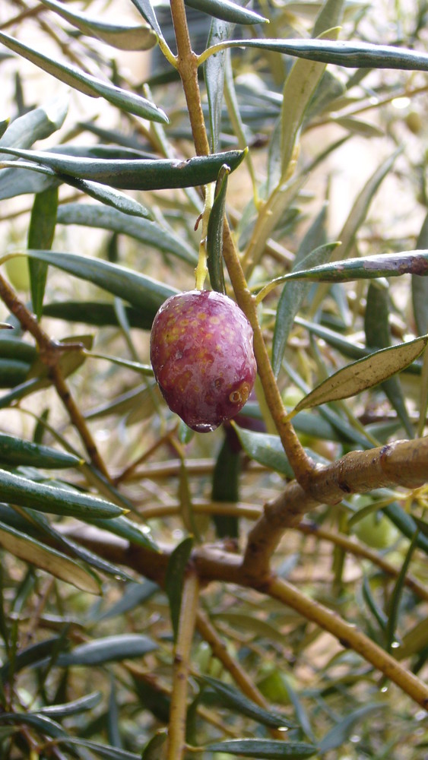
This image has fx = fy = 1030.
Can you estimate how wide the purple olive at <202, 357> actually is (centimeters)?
1.7 centimeters.
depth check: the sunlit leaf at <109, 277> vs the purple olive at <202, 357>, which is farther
The sunlit leaf.
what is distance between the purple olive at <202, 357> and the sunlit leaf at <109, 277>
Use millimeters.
62 millimeters.
